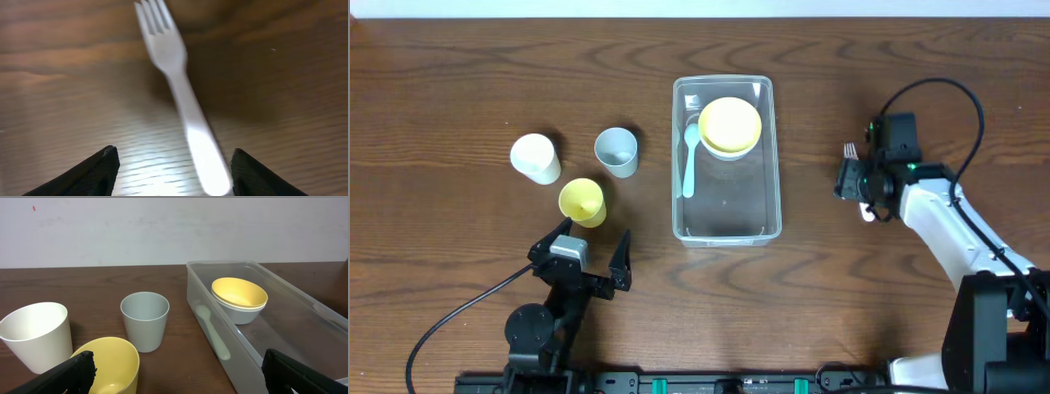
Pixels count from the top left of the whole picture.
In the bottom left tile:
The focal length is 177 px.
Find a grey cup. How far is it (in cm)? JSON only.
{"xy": [144, 320], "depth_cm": 25.2}
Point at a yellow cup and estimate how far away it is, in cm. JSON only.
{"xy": [108, 364], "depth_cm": 23.4}
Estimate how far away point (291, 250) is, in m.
0.707
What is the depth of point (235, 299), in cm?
41.7
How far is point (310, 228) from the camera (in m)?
0.669
